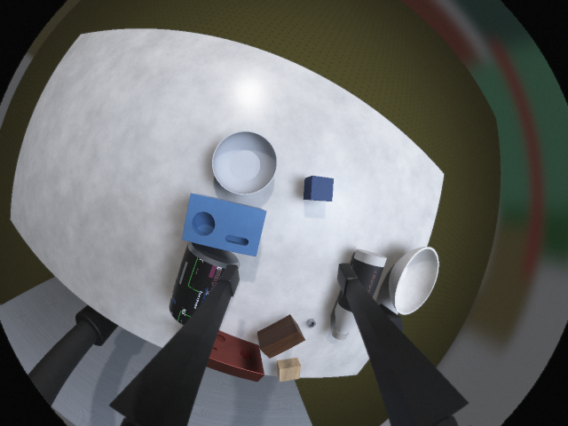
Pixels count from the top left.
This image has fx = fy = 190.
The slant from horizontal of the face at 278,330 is 90 degrees.
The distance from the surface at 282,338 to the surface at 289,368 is 4.5 in.
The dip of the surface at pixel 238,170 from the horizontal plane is 0 degrees.
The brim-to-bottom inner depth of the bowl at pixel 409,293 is 2.4 in.
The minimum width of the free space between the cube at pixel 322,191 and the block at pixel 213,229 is 2.6 in.
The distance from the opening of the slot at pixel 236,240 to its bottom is 0.4 in.
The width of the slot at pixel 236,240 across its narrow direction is 0.3 in.
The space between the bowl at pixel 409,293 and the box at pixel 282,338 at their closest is 6.7 in.
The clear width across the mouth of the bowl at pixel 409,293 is 5.3 in.
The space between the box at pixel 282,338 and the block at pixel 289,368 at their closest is 2.6 in.
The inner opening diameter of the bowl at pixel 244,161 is 3.3 in.
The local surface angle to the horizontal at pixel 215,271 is 15 degrees.
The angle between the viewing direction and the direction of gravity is 13 degrees.
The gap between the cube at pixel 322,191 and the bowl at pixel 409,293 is 7.0 in.
